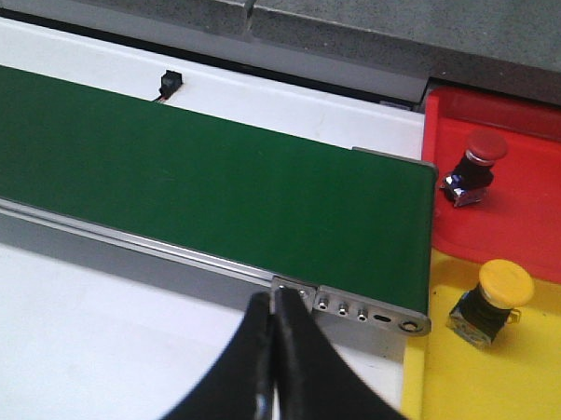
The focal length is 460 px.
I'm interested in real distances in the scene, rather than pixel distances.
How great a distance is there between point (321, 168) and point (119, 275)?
19.9cm

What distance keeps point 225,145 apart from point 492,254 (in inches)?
10.02

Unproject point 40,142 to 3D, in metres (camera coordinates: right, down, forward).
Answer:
(-0.207, -0.058, 0.395)

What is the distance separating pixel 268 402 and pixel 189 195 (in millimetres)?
311

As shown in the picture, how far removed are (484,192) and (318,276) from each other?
0.233m

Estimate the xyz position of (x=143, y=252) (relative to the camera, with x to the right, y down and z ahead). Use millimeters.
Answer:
(-105, 33, 353)

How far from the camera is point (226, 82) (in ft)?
1.913

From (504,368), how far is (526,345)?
0.033 m

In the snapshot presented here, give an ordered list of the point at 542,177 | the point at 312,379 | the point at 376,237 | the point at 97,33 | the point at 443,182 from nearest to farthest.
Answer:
the point at 312,379
the point at 376,237
the point at 443,182
the point at 542,177
the point at 97,33

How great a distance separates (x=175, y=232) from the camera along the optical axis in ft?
1.138

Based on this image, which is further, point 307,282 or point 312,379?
point 307,282

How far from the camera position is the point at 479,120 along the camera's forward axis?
56.5 cm

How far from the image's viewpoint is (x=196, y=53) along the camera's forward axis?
0.606m

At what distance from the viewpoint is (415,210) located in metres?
0.382

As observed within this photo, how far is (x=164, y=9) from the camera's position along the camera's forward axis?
552 millimetres

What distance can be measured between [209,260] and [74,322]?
127mm

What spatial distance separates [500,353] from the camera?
38.2 centimetres

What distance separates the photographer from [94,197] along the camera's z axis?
0.361 m

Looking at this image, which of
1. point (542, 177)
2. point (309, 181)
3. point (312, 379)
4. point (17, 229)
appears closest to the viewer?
point (312, 379)

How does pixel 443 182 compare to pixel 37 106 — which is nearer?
pixel 37 106

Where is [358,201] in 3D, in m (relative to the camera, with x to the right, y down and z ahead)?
(0.065, -0.007, 0.382)

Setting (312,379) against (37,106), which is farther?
(37,106)

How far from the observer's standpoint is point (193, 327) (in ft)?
1.227
